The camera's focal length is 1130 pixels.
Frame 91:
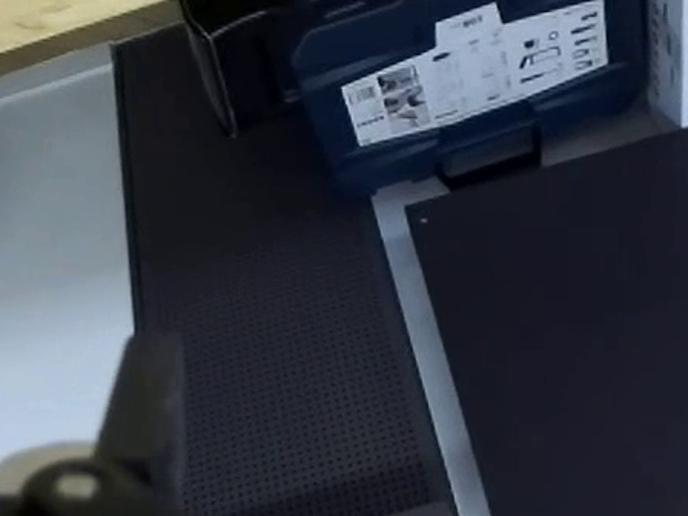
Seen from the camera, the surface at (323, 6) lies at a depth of 1.16 meters.
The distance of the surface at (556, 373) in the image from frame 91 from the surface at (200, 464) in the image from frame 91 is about 0.39 meters.
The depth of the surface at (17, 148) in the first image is 1.61 meters.
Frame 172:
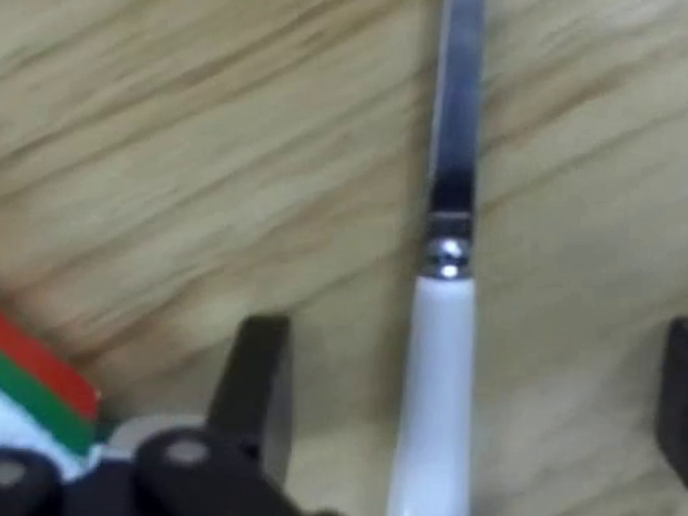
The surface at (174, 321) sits 0.16 meters from the camera.
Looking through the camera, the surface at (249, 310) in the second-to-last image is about 1.33 meters away.
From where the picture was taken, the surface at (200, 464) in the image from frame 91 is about 1.22 meters away.
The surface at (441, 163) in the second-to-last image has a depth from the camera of 1.35 meters.
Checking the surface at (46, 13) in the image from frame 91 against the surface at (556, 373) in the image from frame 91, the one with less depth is the surface at (46, 13) in the image from frame 91.
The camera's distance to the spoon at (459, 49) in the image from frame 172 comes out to 0.15 meters.
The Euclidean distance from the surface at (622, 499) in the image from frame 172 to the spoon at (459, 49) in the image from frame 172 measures 0.08 meters.
